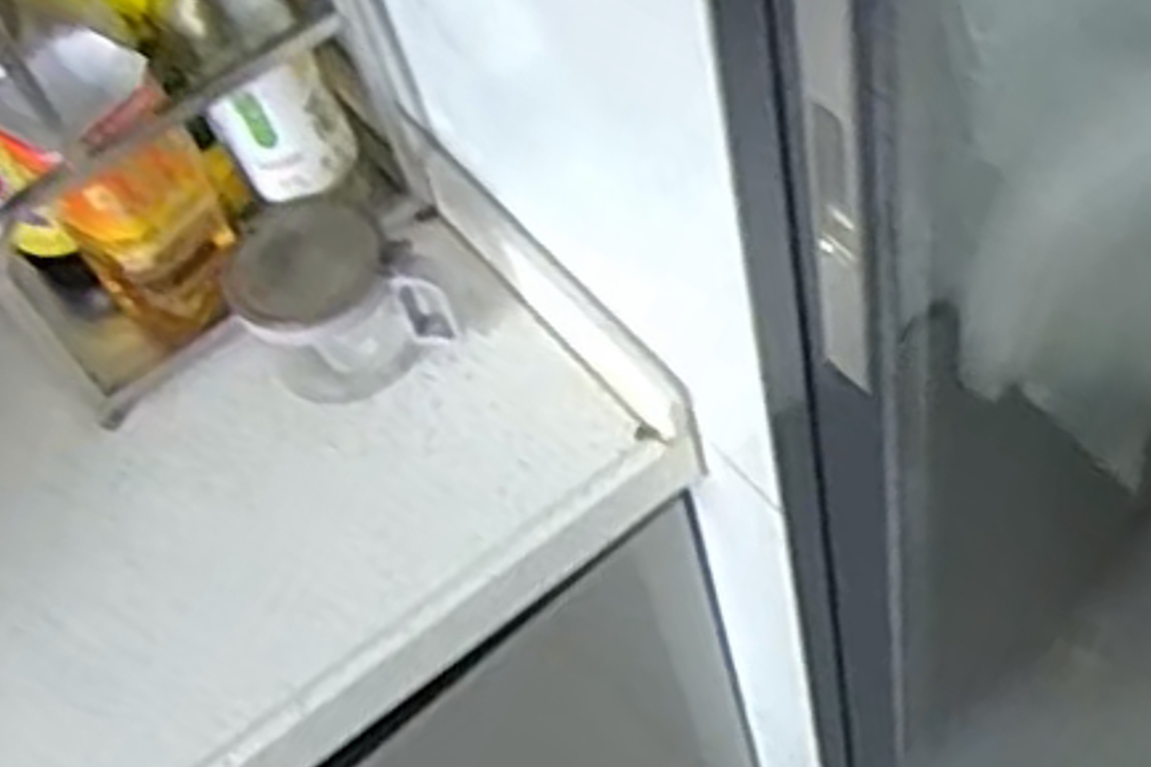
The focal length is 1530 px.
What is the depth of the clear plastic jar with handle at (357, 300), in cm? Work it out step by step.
Endpoints: (263, 209), (395, 382)
True size: about 11.6 cm
Size in pixels = sqrt((395 - 263)^2 + (382 - 209)^2) = 218 px
Distance = focal length * true size / size in pixels = 1530 * 11.6 / 218 = 81.4 cm
